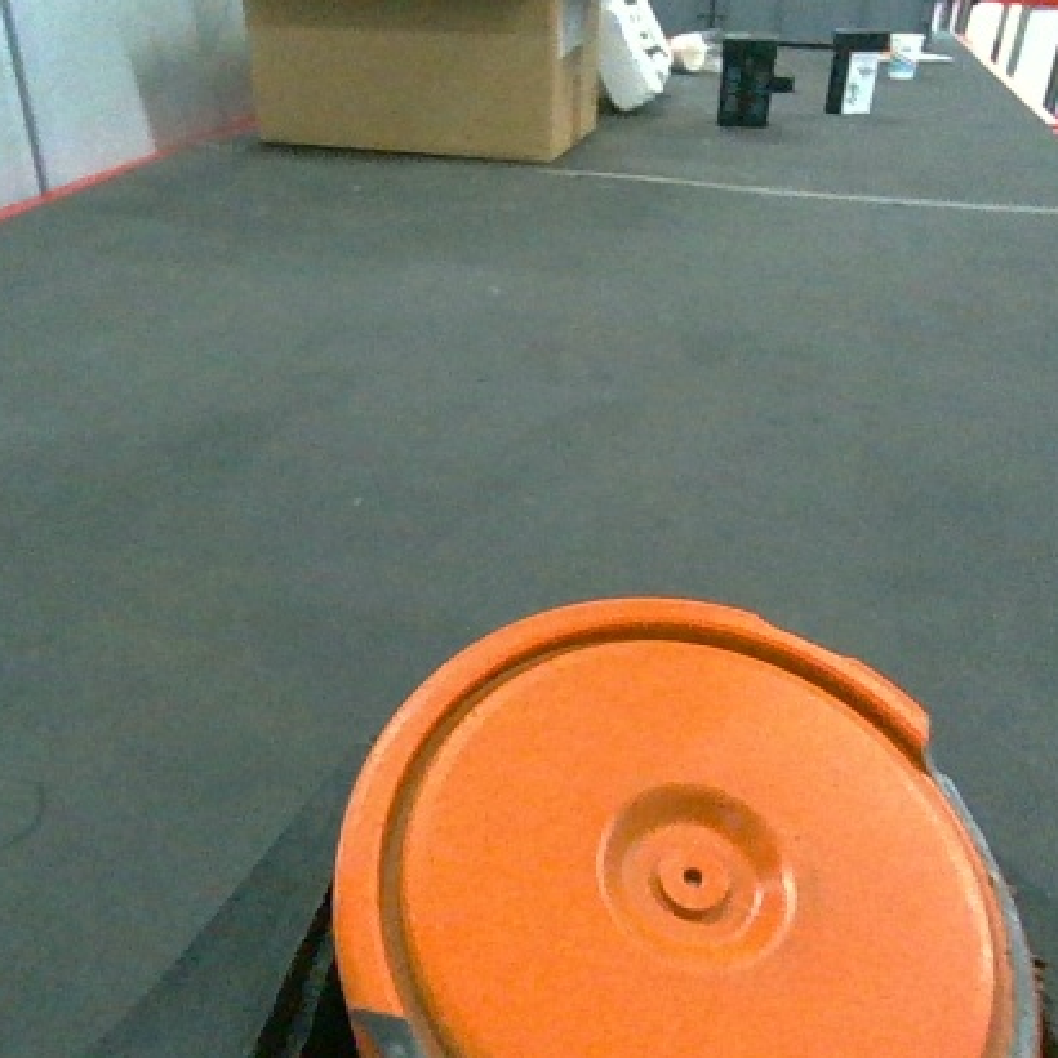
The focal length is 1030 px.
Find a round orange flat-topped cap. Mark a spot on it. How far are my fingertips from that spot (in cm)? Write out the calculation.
Where the fingertips would meet: at (572, 766), depth: about 10.1 cm
Round orange flat-topped cap: at (664, 883), depth: about 6.6 cm
Forward = object depth - fingertip depth = 6.6 - 10.1 = -3.5 cm
Right of the fingertips: about 0.3 cm
Down from the fingertips: about 0.0 cm
Straight-line distance = sqrt(forward^2 + right^2 + down^2) = sqrt((-3.5)^2 + 0.3^2 + 0.0^2) = 3.5 cm
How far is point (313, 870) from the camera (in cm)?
7.2
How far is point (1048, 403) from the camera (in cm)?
76.0
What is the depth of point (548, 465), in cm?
66.7
